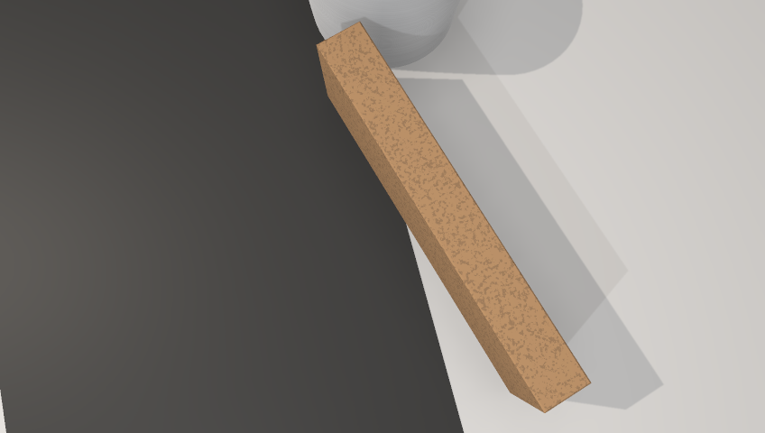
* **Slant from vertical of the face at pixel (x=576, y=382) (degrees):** 90 degrees
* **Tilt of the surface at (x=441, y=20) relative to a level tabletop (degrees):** 88 degrees
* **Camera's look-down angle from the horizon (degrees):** 80 degrees
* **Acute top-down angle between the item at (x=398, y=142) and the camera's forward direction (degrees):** 34 degrees
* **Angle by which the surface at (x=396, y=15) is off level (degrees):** 89 degrees
